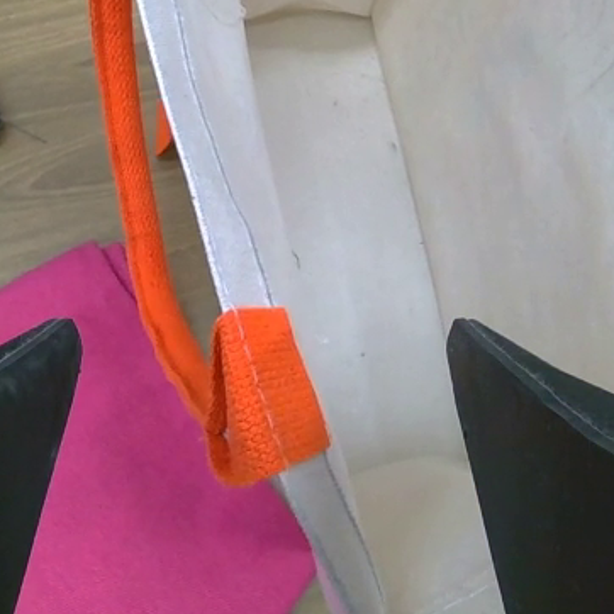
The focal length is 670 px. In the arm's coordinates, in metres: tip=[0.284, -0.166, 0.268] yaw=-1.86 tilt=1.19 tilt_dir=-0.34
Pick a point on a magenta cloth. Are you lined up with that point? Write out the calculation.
Magenta cloth: pixel (155, 558)
Going straight down, the gripper lands at: (258, 342)
Gap right in the image ≈ -0.038 m
Gap up in the image ≈ -0.073 m
Image right, in the arm's axes = (cos(yaw), sin(yaw)) = (cos(-1.86), sin(-1.86)) = (-0.285, -0.958)
Image up, in the arm's axes = (-sin(yaw), cos(yaw)) = (0.958, -0.285)
Move = gap right × image right + gap up × image up = -0.038 × (-0.285, -0.958) + (-0.073) × (0.958, -0.285) = (-0.059, 0.057) m
New position = tip + move = (0.284, -0.166) + (-0.059, 0.057) = (0.225, -0.109) m
Distance to move = √((-0.059)² + 0.057²) = 0.082 m
Lined up (within 0.02 m)? 0.082 ≥ 0.02, so no
